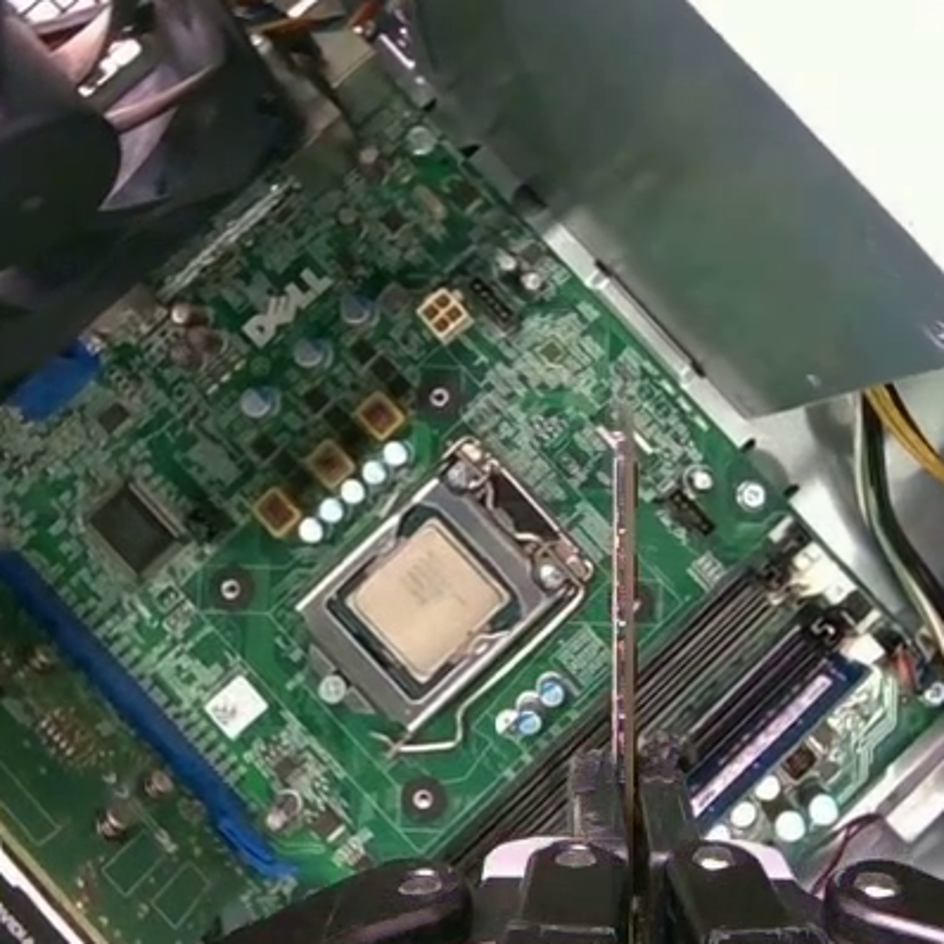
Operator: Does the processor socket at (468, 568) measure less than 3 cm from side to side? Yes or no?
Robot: no
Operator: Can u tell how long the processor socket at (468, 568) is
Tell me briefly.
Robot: I'd say 6.7 cm.
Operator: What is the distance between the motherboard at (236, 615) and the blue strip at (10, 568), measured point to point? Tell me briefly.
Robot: 5.7 cm or so.
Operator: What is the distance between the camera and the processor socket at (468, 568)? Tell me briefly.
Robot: Depth: 24.5 cm.
